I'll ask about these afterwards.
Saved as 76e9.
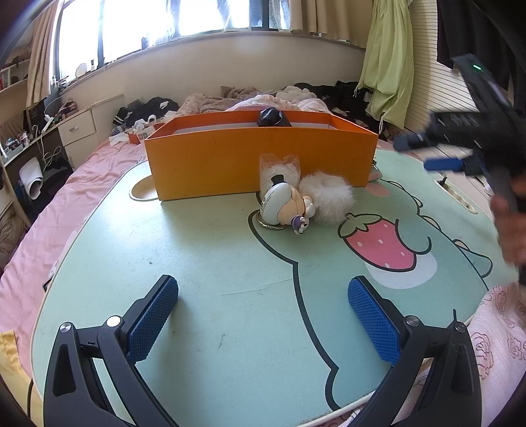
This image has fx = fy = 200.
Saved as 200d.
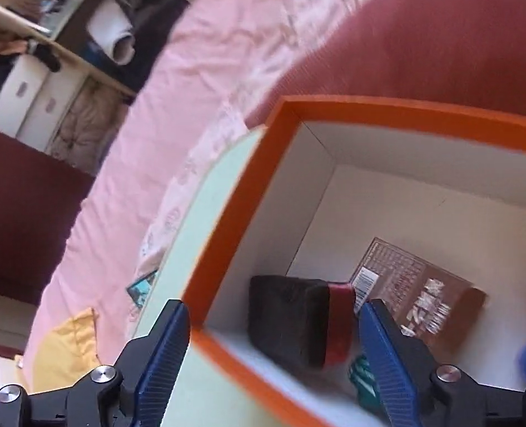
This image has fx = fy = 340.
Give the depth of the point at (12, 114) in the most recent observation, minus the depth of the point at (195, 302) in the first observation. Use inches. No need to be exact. 46 inches
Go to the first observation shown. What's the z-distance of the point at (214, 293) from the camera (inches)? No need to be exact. 5 inches
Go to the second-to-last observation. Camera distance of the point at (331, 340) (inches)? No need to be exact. 4 inches
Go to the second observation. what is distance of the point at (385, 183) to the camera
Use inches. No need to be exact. 7 inches
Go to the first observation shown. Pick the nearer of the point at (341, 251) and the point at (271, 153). the point at (341, 251)
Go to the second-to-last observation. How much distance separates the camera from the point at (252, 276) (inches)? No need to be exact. 5 inches
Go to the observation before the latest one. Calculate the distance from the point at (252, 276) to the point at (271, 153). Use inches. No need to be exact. 4 inches
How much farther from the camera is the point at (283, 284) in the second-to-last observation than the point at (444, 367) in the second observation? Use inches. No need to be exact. 2 inches
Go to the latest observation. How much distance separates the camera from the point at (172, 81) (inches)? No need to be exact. 31 inches
